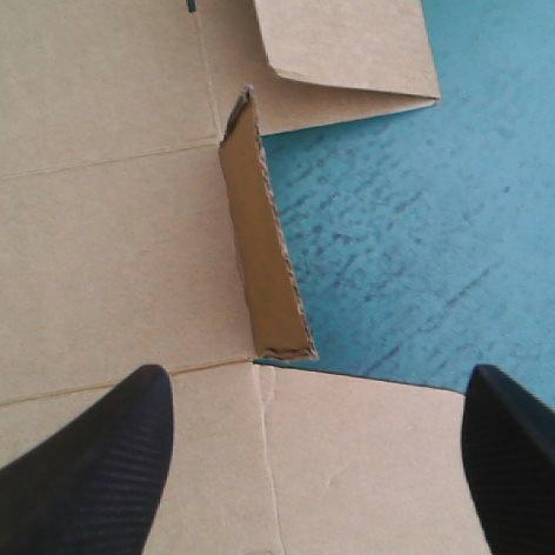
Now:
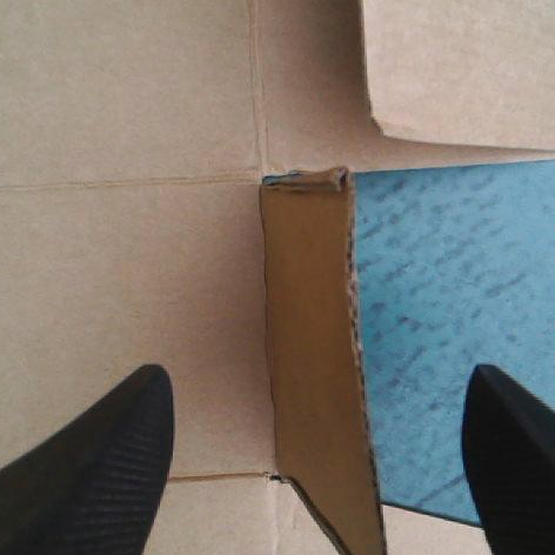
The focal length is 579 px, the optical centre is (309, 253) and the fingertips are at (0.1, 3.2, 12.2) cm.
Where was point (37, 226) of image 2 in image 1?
[61, 196]
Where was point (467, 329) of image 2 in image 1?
[385, 238]
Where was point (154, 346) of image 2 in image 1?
[156, 273]
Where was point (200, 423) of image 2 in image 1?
[196, 327]
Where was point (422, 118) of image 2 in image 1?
[308, 68]
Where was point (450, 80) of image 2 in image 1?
[326, 44]
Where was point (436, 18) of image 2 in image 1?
[310, 3]
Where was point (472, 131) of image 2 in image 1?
[348, 77]
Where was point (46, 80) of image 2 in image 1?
[57, 91]
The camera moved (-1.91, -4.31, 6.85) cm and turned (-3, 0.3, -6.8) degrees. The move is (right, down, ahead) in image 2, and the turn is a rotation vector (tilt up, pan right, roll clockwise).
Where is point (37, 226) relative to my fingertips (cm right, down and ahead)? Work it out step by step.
Same point in image 1: (61, 196)
Lens distortion: small
Without the rotation = (61, 196) rotated by (3, -0.3, 6.8) degrees = (66, 136)
Parallax in y = 136 - 226 = -90 px
Pixels from centre = 136 - 253 = -117 px
Depth = (focal length * move down - pixels from centre * move ahead) / parallax = (579 * (-4.31) - (-117) * 6.85) / (-90) = (-2495.49 - (-801.45)) / (-90) = -1694.04 / (-90) = 18.8 cm
Right of the camera = (x - centre x) * depth / focal length = (37 - 309) * 18.8 / 579 = -8.8 cm
Down from the camera = (y - centre y) * depth / focal length = (226 - 253) * 18.8 / 579 = -0.9 cm
Offset = (right, down, depth) - fingertips = (-8.8, -0.9, 18.8) - (0.1, 3.2, 12.2) = (-8.9, -4.1, 6.6) cm
Is that point where the fingertips would close? no
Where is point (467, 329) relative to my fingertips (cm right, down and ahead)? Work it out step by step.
Same point in image 1: (385, 238)
Lens distortion: small
Without the rotation = (385, 238) rotated by (3, -0.3, 6.8) degrees = (385, 217)
Parallax in y = 217 - 329 = -112 px
Pixels from centre = 217 - 253 = -36 px
Depth = (focal length * move down - pixels from centre * move ahead) / parallax = (579 * (-4.31) - (-36) * 6.85) / (-112) = (-2495.49 - (-246.6)) / (-112) = -2248.89 / (-112) = 20.1 cm
Right of the camera = (x - centre x) * depth / focal length = (467 - 309) * 20.1 / 579 = 5.5 cm
Down from the camera = (y - centre y) * depth / focal length = (329 - 253) * 20.1 / 579 = 2.6 cm
Offset = (right, down, depth) - fingertips = (5.5, 2.6, 20.1) - (0.1, 3.2, 12.2) = (5.4, -0.6, 7.9) cm
Is that point where the fingertips would close? no
